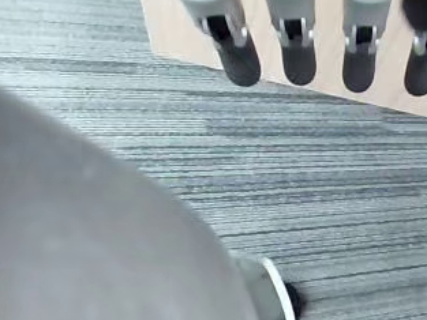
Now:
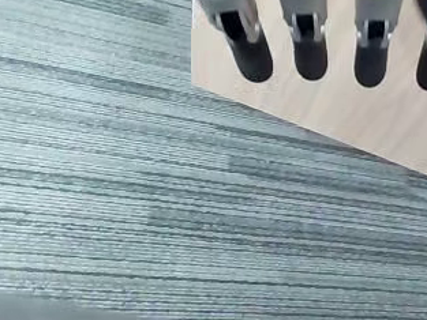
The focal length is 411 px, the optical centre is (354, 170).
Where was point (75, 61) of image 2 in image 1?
[37, 49]
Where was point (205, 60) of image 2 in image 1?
[161, 27]
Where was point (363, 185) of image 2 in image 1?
[340, 129]
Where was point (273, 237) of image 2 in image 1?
[261, 190]
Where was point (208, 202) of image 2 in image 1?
[193, 166]
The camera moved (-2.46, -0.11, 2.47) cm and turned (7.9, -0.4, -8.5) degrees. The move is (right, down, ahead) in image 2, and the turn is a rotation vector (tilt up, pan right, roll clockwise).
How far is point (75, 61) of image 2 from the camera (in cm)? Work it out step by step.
In image 1: (37, 49)
Lens distortion: small
With the camera's turn undone = (37, 49) rotated by (-7.9, 0.4, 8.5) degrees = (70, 66)
Parallax in x = 70 - 75 = -5 px, too small to triangulate
Depth ~ 47.2 cm
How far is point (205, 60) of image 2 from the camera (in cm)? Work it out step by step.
In image 1: (161, 27)
Lens distortion: small
With the camera's turn undone = (161, 27) rotated by (-7.9, 0.4, 8.5) degrees = (190, 63)
Parallax in x = 190 - 205 = -15 px
Pixels from centre = 190 - 354 = -164 px
Depth = (focal length * move right - pixels from centre * move ahead) / parallax = (411 * (-2.46) - (-164) * 2.47) / (-15) = (-1011.06 - (-405.08)) / (-15) = -605.98 / (-15) = 40.4 cm
